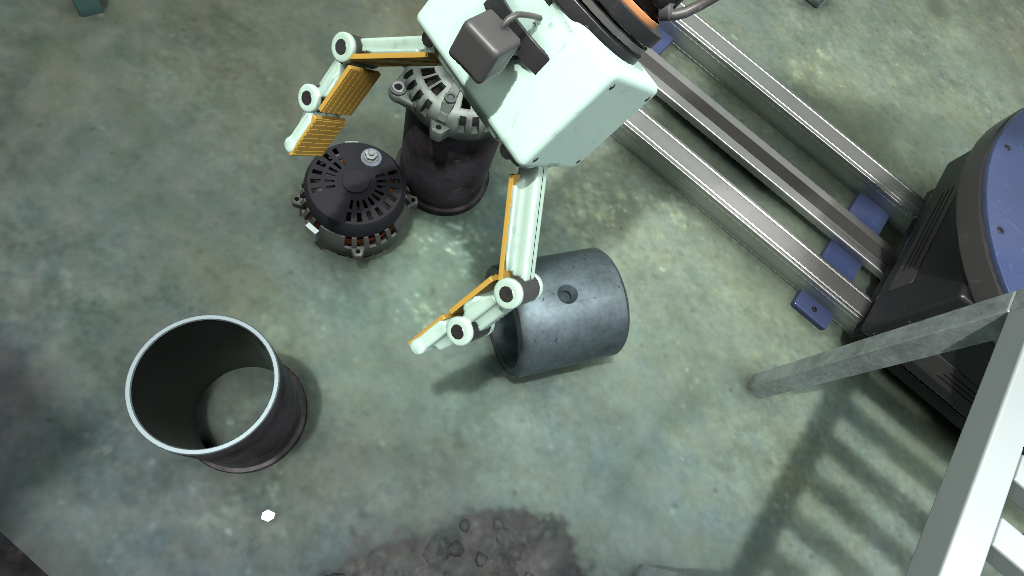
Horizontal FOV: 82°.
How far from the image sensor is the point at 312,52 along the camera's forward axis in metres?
0.81

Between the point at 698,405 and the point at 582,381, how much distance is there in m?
0.16

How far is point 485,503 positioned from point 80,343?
46.9 cm

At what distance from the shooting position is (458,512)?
66.2cm

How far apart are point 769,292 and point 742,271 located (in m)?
0.05

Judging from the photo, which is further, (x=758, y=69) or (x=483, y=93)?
(x=758, y=69)

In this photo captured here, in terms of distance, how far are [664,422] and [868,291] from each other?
0.41 meters

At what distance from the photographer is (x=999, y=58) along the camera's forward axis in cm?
116.6

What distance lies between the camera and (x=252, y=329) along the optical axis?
491mm

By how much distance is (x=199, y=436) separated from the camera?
24.73 inches

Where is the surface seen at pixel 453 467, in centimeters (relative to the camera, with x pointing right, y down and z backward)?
(-6.7, 20.5, -67.7)

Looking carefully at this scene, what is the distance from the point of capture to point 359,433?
26.21 inches

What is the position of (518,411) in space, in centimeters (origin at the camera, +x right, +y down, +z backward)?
(0.8, 14.9, -71.5)

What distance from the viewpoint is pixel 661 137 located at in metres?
0.85

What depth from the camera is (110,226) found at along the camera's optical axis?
2.222 feet

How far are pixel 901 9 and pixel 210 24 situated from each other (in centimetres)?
122.1

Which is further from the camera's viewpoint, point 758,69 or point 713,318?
point 758,69

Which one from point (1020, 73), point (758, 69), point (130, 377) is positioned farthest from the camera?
point (1020, 73)

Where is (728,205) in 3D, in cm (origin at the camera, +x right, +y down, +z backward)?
(30.8, -11.7, -84.2)

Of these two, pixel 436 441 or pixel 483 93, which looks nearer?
pixel 483 93

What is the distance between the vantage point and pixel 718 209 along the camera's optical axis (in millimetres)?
850

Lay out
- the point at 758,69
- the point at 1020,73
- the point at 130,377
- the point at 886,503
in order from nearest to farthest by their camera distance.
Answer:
the point at 130,377, the point at 886,503, the point at 758,69, the point at 1020,73

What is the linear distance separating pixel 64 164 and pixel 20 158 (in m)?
0.04
